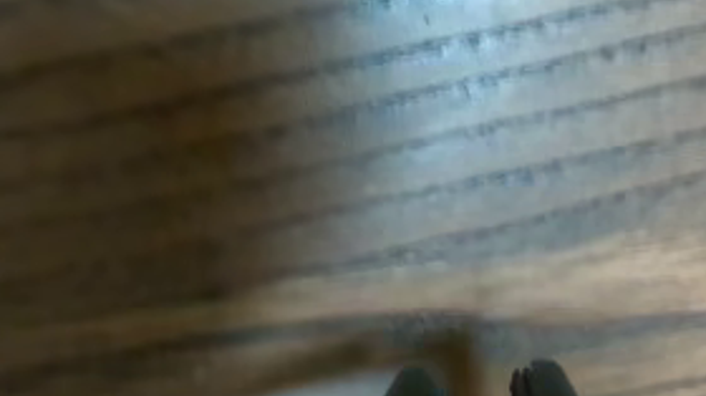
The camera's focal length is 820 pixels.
For the log: distance between pixel x=283, y=185 and pixel x=41, y=319?
A: 1.5 centimeters B: 3.3 centimeters
-> B
Pixel x=661, y=311 — depth?
A: 11.6 centimeters B: 8.1 centimeters
-> A
How far from pixel x=137, y=117 is pixel x=142, y=233?
A: 1.4 centimeters B: 3.1 centimeters
-> A
Can you estimate how far pixel x=661, y=311 is from pixel x=492, y=92?
A: 19.4 centimeters B: 4.1 centimeters C: 9.0 centimeters D: 41.9 centimeters
-> B
